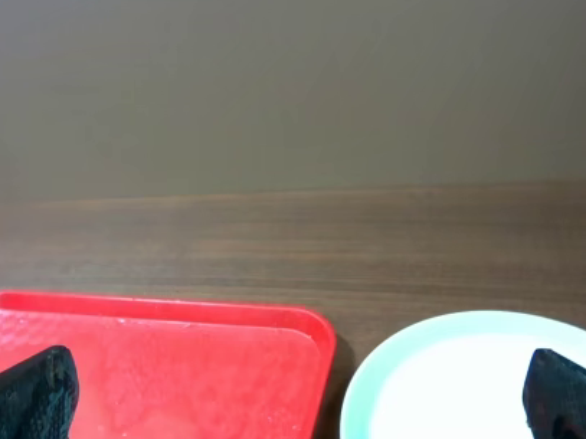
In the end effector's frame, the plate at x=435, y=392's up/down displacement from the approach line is seventeen centimetres down.
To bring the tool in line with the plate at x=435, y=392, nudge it right.
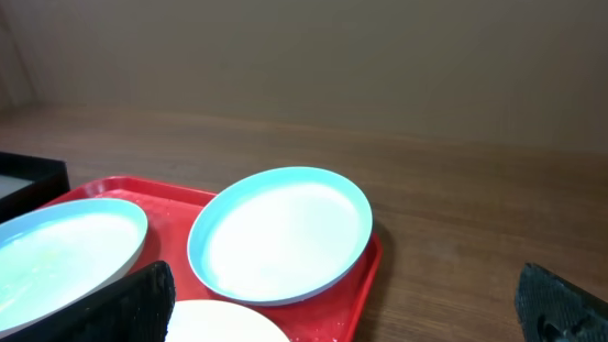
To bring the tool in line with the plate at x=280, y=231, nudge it left.
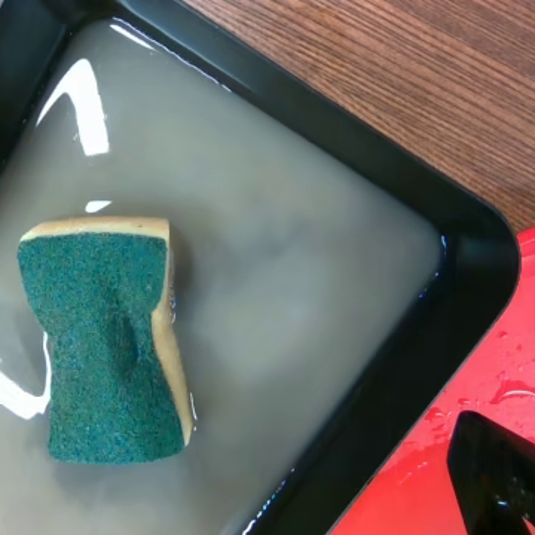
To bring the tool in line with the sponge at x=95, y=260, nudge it left.
